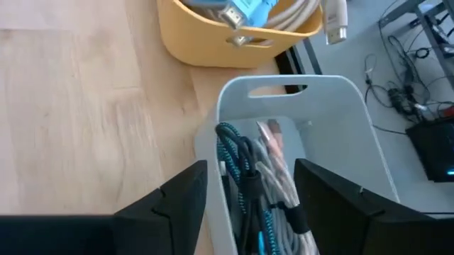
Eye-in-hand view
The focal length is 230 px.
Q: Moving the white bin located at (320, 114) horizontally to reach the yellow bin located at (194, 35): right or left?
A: left
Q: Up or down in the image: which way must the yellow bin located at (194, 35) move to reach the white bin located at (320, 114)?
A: down
